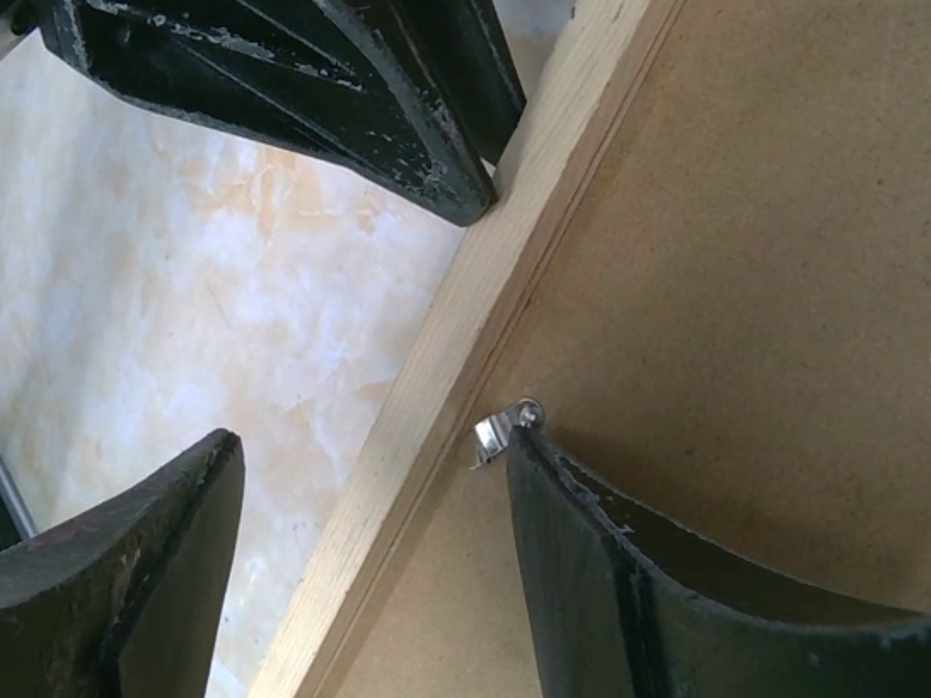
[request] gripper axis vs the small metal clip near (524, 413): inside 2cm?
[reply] No
